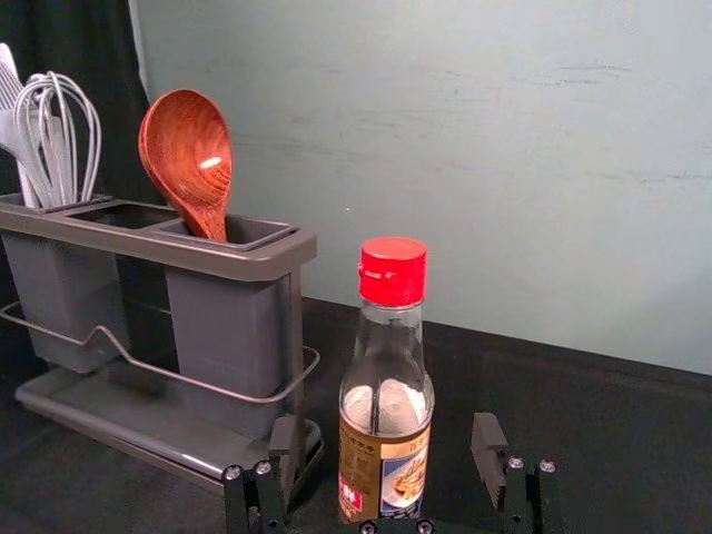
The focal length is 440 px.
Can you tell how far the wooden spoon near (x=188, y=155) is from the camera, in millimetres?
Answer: 260
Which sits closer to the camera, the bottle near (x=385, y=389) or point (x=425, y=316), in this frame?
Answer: bottle near (x=385, y=389)
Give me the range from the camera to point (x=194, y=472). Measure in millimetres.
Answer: 281
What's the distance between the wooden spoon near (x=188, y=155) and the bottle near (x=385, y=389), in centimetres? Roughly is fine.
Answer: 18
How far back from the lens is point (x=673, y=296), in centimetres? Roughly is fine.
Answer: 68
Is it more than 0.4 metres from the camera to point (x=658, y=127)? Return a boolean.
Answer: True
